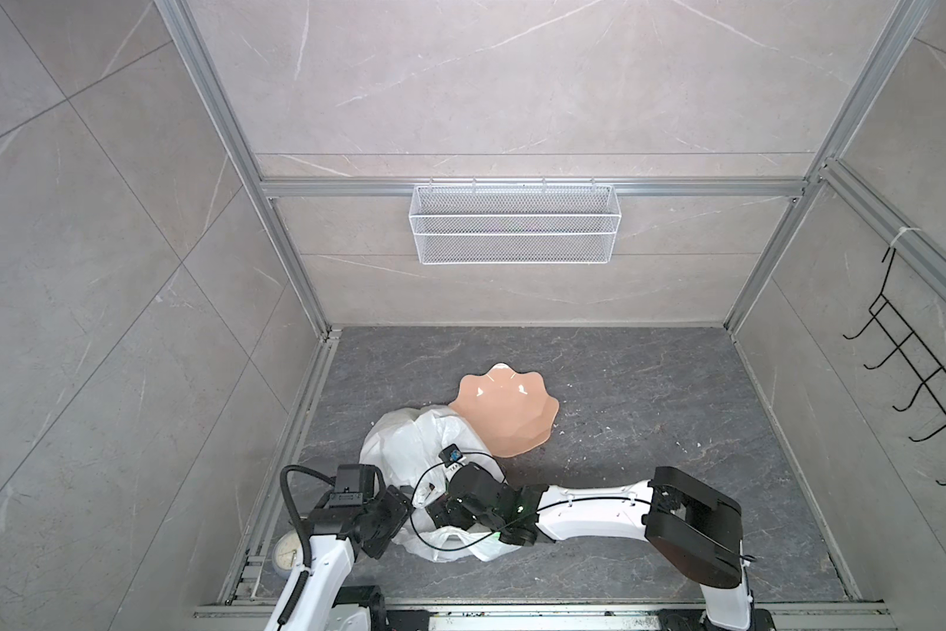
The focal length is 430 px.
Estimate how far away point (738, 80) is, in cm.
79.3
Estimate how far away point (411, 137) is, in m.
0.86
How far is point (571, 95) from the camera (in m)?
0.80
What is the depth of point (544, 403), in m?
1.01
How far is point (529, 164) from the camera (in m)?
0.91
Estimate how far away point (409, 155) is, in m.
0.89
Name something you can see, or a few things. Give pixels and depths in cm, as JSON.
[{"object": "white wire mesh basket", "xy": [569, 229], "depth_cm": 89.7}]
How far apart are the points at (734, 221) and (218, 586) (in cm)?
135.7
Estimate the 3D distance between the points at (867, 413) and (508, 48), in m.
0.95
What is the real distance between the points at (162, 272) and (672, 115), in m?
0.95
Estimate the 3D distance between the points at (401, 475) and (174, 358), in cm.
43.1
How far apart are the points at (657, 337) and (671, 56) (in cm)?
66.6
